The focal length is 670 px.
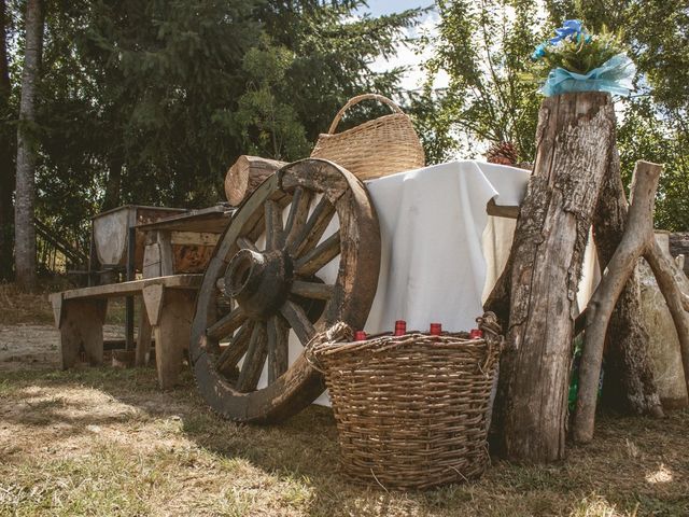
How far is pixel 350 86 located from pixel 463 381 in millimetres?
8411

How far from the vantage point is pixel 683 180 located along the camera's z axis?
39.0ft

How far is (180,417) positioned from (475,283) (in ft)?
4.77

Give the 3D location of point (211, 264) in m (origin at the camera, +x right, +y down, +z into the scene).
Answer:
(-0.70, 0.03, 3.53)

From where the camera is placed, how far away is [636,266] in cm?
317

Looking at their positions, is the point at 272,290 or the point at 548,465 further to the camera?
the point at 272,290

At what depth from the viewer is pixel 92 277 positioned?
301 inches

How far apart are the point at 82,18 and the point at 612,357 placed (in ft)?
28.4

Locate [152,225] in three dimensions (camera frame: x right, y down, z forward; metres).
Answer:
(-1.51, -0.26, 5.28)

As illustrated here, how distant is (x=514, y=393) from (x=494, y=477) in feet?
1.05

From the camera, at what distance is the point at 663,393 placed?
3.11m

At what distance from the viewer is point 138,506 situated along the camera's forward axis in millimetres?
1848

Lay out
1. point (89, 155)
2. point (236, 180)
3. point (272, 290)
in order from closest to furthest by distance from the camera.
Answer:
point (272, 290)
point (236, 180)
point (89, 155)

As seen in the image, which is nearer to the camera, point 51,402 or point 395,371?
point 395,371

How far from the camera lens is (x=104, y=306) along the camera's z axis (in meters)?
5.07

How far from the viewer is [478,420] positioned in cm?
209

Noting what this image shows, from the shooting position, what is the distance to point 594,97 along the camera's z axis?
253 centimetres

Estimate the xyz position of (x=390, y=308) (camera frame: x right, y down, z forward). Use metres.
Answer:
(0.18, 0.20, 2.71)

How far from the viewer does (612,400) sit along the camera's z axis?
3070 mm

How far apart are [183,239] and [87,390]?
188cm

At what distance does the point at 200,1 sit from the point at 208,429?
6757 mm

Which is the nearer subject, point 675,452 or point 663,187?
point 675,452

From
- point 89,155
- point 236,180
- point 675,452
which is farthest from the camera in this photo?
point 89,155
